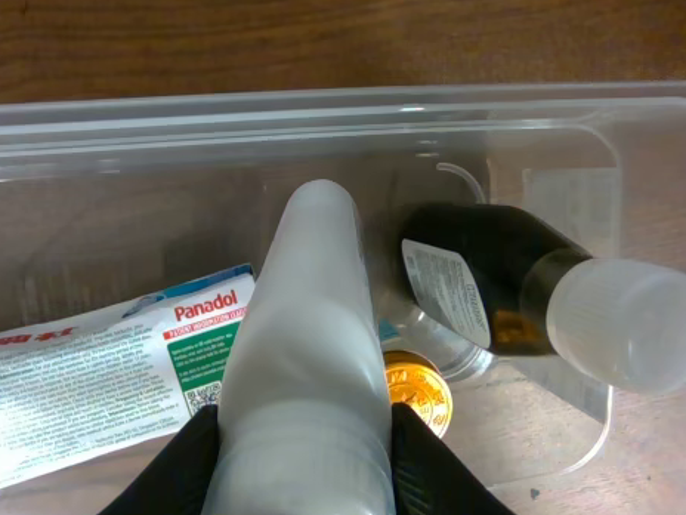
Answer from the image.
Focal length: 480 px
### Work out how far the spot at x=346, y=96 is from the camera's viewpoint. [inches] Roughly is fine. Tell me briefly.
The spot at x=346, y=96 has a depth from the camera of 8 inches.

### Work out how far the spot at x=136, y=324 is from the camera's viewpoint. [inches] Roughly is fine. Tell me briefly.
The spot at x=136, y=324 has a depth from the camera of 6 inches.

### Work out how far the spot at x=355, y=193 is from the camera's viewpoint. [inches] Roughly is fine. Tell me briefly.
The spot at x=355, y=193 has a depth from the camera of 8 inches.

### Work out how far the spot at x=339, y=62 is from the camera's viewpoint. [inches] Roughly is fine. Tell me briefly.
The spot at x=339, y=62 has a depth from the camera of 8 inches.

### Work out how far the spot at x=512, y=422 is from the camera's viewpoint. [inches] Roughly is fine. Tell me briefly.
The spot at x=512, y=422 has a depth from the camera of 10 inches.

